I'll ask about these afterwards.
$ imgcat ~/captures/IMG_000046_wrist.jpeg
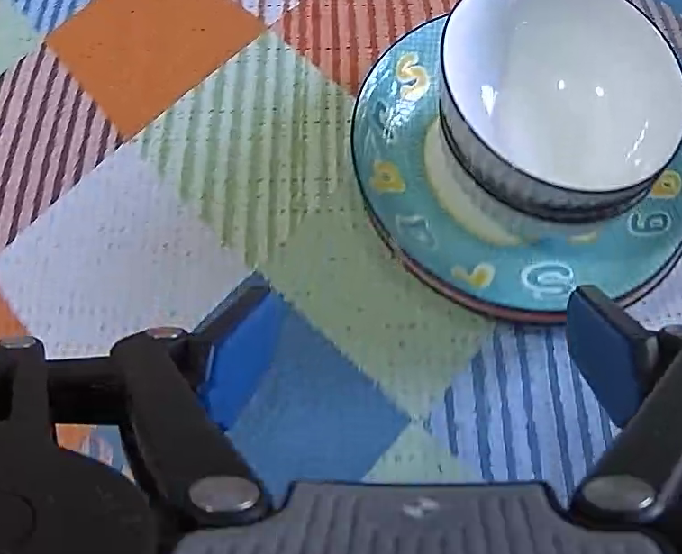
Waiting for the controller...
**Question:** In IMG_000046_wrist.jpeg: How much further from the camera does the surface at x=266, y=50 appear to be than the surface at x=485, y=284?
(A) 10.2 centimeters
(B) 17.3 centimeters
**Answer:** (A) 10.2 centimeters

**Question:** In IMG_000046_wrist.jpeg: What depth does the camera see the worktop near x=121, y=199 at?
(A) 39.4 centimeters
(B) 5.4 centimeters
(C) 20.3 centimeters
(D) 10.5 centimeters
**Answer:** (A) 39.4 centimeters

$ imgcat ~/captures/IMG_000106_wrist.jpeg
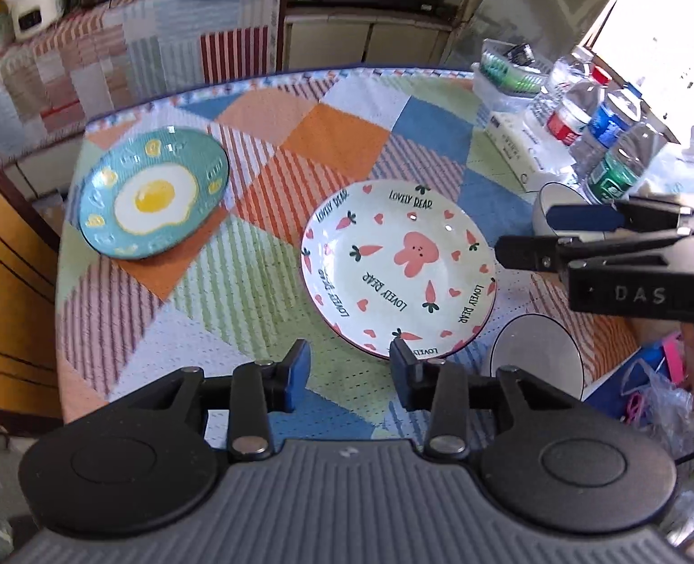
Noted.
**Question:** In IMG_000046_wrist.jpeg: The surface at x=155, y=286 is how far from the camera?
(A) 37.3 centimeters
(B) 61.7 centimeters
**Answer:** (A) 37.3 centimeters

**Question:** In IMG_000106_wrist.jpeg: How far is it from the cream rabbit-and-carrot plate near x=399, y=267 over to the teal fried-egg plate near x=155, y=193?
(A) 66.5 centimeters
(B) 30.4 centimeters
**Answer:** (B) 30.4 centimeters

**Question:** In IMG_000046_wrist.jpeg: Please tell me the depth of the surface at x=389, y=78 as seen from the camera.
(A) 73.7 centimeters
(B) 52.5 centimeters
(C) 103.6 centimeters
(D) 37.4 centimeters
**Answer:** (D) 37.4 centimeters

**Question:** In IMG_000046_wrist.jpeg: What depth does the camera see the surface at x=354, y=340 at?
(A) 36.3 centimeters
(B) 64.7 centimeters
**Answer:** (A) 36.3 centimeters

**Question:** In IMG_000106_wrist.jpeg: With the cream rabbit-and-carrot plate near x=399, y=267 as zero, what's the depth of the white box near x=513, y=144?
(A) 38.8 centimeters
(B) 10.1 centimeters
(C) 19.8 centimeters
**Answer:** (B) 10.1 centimeters

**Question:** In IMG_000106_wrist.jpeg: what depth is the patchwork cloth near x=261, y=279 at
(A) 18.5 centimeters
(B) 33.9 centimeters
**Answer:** (B) 33.9 centimeters

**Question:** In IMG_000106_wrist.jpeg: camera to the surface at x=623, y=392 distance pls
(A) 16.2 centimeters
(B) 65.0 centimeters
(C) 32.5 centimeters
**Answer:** (C) 32.5 centimeters

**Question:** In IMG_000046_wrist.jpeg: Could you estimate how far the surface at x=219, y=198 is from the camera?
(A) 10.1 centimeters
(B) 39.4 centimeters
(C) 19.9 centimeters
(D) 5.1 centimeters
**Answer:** (B) 39.4 centimeters

